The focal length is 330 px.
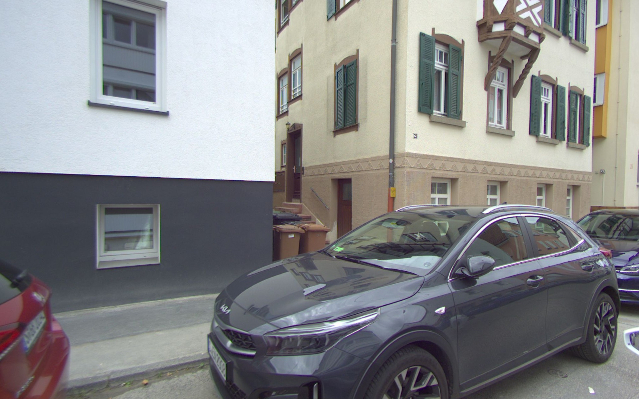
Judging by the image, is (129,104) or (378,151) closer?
(129,104)

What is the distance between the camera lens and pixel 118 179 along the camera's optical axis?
4204 mm

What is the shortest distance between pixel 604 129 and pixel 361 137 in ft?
39.8

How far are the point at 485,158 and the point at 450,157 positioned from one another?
1401mm

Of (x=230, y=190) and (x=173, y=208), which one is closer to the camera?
(x=173, y=208)

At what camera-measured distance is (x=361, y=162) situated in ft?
26.7

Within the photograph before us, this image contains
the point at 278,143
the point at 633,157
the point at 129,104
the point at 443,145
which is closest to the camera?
the point at 129,104

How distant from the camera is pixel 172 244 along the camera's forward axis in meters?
4.54

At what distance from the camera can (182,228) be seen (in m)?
4.56

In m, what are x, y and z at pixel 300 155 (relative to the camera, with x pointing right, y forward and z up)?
(-0.72, 10.95, 1.50)

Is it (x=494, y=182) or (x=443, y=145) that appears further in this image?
(x=494, y=182)

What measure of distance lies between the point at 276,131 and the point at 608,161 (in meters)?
13.6

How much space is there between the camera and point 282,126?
481 inches

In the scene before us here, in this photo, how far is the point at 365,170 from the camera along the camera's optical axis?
8.04m

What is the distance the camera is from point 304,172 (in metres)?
10.8

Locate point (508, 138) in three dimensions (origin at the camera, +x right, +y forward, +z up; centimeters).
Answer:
(515, 903, 168)

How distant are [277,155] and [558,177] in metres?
9.64

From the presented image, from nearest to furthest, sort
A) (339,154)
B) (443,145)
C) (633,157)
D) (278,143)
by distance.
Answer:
(443,145), (339,154), (278,143), (633,157)

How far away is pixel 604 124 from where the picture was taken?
13592 mm

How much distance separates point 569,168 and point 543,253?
400 inches

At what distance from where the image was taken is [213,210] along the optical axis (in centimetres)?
479

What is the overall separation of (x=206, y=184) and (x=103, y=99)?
163 cm

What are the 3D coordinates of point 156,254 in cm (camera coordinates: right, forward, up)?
(-221, 436, -67)
